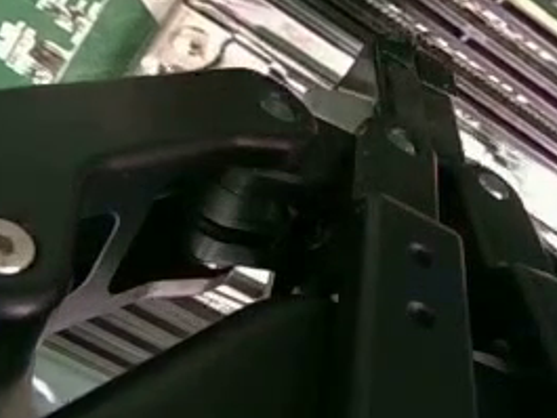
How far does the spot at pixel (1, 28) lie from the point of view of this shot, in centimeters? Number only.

17.4

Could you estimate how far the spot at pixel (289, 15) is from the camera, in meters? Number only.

0.162

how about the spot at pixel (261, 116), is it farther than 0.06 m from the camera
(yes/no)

yes

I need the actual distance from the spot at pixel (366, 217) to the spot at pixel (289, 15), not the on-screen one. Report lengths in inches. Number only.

3.0

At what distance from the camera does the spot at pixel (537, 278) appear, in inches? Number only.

3.9

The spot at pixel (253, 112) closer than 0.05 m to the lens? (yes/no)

no

